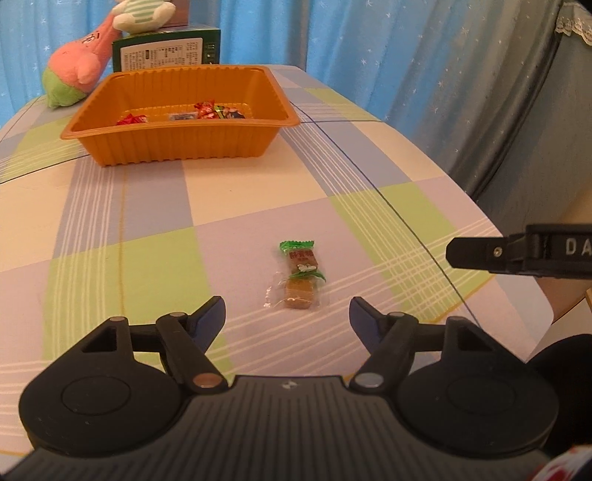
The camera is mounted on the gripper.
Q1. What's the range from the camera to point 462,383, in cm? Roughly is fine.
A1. 5 centimeters

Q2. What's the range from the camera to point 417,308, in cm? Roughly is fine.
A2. 22 centimeters

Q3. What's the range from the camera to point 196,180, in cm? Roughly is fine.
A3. 29 centimeters

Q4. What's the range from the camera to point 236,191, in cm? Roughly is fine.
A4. 28 centimeters

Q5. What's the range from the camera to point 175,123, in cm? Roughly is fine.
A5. 24 centimeters

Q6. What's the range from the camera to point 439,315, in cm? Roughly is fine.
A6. 22 centimeters

